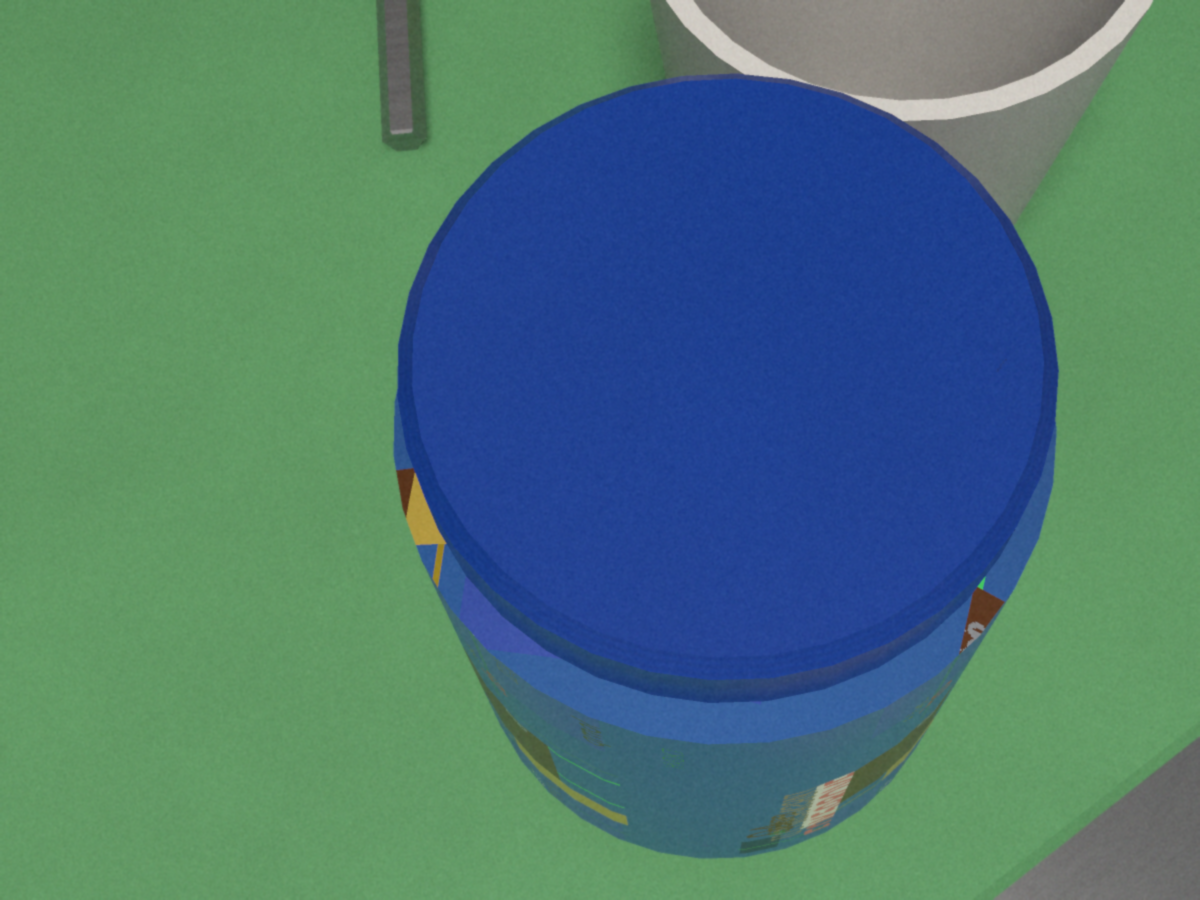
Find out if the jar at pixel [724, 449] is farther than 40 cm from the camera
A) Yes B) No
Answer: B
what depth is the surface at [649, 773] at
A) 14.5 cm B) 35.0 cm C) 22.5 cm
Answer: C
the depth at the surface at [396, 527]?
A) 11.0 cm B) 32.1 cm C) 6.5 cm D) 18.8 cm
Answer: B
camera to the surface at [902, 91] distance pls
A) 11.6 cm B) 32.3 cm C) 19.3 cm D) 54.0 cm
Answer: B
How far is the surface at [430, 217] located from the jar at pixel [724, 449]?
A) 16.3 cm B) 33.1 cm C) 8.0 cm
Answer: A
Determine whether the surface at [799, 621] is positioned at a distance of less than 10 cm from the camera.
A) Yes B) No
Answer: B
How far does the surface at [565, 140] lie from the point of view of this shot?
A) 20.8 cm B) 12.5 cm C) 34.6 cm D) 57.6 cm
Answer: A
